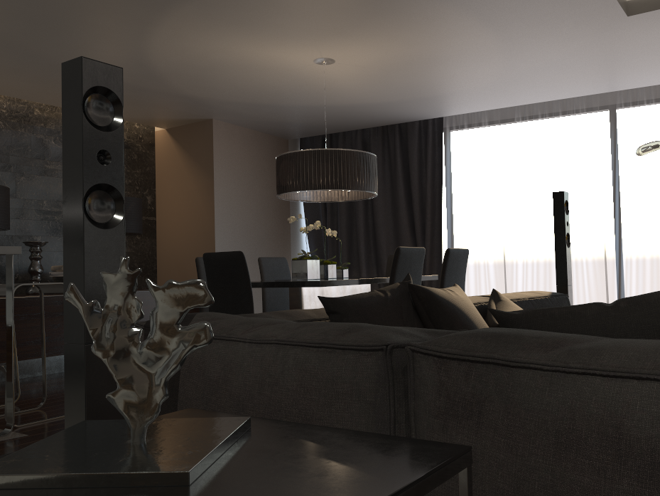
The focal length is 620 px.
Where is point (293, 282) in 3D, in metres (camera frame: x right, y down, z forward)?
(-0.24, 0.23, 4.17)

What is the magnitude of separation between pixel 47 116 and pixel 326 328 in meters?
5.98

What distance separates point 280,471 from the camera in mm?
821

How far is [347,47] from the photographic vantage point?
472cm

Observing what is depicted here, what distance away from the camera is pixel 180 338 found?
3.10 feet

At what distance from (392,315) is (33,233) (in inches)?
205

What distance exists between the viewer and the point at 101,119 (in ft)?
4.51

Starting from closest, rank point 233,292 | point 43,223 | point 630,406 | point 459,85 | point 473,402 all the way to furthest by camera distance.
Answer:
point 630,406
point 473,402
point 233,292
point 459,85
point 43,223

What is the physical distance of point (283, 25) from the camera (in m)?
4.32

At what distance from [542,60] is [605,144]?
6.03 ft

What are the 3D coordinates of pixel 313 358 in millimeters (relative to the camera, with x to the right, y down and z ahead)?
(-34, 235, 1349)

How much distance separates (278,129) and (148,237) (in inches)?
76.1

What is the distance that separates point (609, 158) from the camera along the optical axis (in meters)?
6.32

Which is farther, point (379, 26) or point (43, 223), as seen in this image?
point (43, 223)

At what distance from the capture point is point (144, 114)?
6.74 m

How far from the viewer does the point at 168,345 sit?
3.11 ft

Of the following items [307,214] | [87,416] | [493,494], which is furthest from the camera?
[307,214]

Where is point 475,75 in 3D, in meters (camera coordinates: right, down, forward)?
(1.28, -1.51, 5.39)

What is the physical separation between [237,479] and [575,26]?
4.35 metres

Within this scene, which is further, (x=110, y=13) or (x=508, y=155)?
(x=508, y=155)

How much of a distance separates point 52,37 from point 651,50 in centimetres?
447

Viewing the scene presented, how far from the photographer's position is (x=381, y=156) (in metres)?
7.57

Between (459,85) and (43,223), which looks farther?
(43,223)
